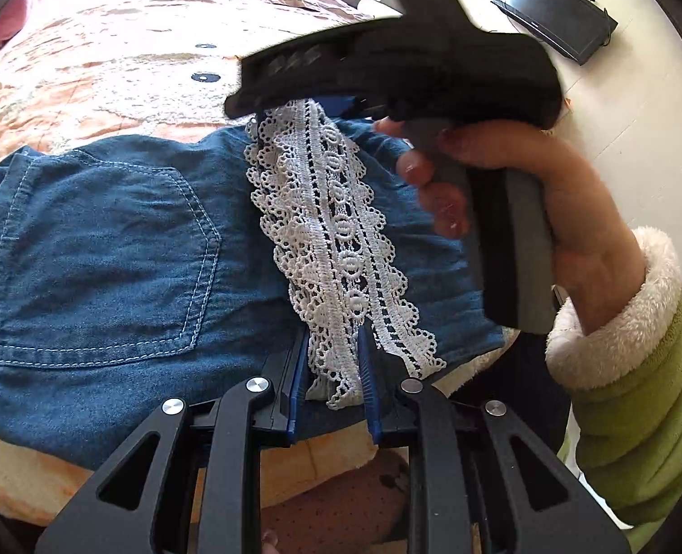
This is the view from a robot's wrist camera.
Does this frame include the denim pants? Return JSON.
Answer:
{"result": true}
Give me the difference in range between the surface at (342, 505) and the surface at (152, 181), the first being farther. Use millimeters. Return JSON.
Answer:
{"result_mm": 166}
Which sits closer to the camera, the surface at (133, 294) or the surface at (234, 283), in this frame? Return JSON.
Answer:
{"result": "surface at (133, 294)"}
